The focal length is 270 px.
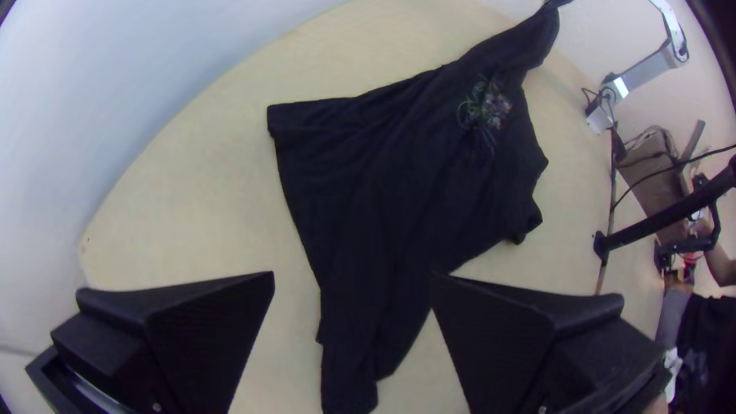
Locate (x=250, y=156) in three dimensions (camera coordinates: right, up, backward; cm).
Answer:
(-13.8, 7.7, -34.5)

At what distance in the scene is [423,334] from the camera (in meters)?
0.273

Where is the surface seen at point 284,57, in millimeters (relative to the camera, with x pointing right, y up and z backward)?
(-120, 286, -420)

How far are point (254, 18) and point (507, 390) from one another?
610mm

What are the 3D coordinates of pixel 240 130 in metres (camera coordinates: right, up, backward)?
(-0.164, 0.122, -0.360)

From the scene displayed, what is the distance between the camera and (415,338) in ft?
0.883

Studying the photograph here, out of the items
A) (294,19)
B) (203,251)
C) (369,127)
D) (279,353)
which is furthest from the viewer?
(294,19)

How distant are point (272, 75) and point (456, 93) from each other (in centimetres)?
31.1

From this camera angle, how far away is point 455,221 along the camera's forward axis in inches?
12.58

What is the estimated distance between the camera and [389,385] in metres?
0.251

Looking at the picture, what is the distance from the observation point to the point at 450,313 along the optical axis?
3.40 inches

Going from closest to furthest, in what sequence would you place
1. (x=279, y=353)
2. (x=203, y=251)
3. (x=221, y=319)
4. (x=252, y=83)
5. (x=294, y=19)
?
(x=221, y=319) < (x=279, y=353) < (x=203, y=251) < (x=252, y=83) < (x=294, y=19)

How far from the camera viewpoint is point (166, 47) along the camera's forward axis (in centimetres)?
29.4

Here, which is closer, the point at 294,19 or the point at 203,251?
the point at 203,251

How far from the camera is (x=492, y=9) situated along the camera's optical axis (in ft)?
1.851

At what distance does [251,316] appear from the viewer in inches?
3.35

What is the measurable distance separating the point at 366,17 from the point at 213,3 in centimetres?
33.4

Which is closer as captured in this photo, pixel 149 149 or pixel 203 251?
pixel 203 251

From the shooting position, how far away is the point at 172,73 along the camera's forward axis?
1.111 ft

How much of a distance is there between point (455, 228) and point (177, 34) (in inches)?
20.65

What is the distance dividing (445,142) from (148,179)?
46.0cm

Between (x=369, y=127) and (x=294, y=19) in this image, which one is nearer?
(x=369, y=127)

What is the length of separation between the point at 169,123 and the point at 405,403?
0.552 metres
